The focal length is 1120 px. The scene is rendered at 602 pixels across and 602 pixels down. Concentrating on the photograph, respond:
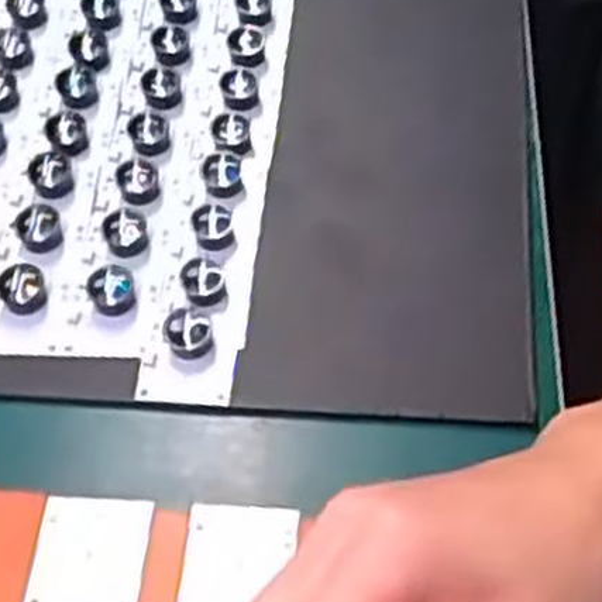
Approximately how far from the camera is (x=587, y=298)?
1.073 m

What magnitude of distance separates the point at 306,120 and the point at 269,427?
7.15 inches

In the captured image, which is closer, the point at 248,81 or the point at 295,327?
the point at 295,327

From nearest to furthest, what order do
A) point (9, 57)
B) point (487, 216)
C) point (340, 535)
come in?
point (340, 535) < point (487, 216) < point (9, 57)

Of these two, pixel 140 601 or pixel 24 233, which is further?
pixel 24 233

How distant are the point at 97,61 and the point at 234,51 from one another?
78 mm

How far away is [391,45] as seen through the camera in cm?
66.2

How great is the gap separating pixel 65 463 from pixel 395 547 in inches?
10.59

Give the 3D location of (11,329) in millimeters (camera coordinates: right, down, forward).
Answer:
(-140, 13, 558)

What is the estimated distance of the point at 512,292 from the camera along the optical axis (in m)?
0.551

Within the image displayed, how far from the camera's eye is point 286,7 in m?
0.662

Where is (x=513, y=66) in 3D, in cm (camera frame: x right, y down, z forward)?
(12.5, -13.7, 64.4)

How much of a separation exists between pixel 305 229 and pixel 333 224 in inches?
0.62

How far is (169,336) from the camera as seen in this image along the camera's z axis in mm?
533

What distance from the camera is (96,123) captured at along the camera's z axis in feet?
2.041

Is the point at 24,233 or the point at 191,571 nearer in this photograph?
the point at 191,571

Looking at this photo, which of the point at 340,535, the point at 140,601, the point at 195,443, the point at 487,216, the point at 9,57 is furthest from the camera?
the point at 9,57

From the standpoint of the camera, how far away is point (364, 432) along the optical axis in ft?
1.732

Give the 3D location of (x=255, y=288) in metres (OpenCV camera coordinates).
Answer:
(-0.022, -0.007, 0.559)

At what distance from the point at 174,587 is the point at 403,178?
0.254 m

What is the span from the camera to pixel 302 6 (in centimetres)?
67.0

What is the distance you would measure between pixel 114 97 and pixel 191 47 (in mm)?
56

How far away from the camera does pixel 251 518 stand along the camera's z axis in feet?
1.549
